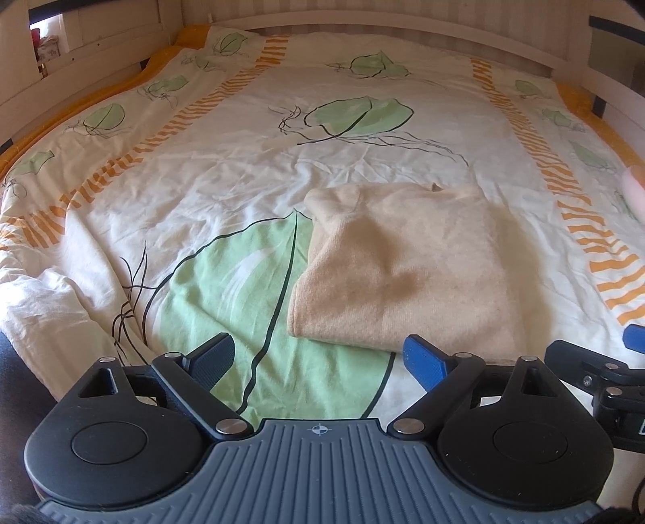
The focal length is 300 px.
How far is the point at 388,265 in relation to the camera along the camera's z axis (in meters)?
0.22

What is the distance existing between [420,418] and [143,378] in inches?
3.15

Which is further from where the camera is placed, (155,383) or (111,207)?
(111,207)

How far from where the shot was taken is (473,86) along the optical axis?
0.79 metres

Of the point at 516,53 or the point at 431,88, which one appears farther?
the point at 516,53

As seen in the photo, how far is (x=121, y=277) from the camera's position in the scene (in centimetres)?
28.4

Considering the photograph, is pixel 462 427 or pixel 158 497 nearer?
pixel 158 497

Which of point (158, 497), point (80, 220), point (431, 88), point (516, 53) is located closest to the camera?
point (158, 497)

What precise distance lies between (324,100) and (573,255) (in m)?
0.63

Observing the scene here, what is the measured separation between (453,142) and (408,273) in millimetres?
383

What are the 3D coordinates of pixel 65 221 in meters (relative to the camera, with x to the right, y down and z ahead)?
(-0.389, -0.074, 0.335)

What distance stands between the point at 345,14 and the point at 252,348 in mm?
1321

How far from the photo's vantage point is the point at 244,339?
238mm

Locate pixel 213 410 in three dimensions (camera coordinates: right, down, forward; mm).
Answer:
(-26, 35, 66)

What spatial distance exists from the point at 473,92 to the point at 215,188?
877 mm

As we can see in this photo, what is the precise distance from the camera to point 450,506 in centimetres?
3.7

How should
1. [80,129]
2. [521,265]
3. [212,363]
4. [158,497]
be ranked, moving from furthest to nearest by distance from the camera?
[80,129] → [521,265] → [212,363] → [158,497]

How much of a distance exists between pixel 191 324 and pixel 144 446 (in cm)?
20.9

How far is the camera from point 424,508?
0.124 ft

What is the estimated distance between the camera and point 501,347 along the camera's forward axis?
0.615 ft

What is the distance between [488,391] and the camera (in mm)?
81

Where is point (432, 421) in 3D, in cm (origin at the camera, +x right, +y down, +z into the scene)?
(2.7, 3.7, 6.2)

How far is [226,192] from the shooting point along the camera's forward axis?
0.39 metres
